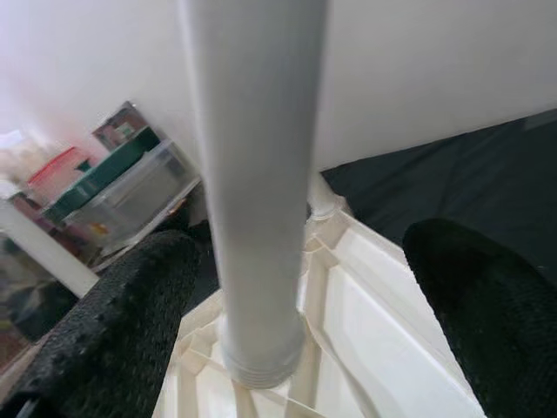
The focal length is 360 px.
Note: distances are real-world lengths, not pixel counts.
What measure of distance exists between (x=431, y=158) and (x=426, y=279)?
576mm

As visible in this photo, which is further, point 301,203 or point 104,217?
point 104,217

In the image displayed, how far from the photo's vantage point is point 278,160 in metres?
0.092

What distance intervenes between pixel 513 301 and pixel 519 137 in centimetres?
54.1

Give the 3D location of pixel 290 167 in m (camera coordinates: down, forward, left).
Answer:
(-0.011, 0.095, -0.003)

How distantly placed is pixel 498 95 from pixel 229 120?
1.720ft

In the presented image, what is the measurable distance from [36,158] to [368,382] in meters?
1.125

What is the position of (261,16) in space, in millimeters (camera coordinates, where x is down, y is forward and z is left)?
(-40, 74, 4)

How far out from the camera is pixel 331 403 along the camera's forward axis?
27.5 centimetres

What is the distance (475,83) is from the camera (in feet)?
1.618

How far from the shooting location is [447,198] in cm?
48.1

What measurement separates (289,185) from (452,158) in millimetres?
548

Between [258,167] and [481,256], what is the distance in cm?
5.5

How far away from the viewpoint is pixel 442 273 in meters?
0.082

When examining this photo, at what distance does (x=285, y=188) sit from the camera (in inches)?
3.85

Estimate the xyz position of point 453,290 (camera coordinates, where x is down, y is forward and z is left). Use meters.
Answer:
(0.018, 0.078, -0.038)

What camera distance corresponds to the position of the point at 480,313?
2.73 inches

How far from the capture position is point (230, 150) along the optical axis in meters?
0.091

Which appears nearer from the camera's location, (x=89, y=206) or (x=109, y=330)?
(x=109, y=330)

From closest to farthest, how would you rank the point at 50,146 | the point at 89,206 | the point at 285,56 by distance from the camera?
the point at 285,56
the point at 89,206
the point at 50,146

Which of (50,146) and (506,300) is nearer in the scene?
(506,300)

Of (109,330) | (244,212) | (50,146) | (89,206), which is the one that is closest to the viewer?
(109,330)

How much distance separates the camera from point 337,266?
17.24 inches
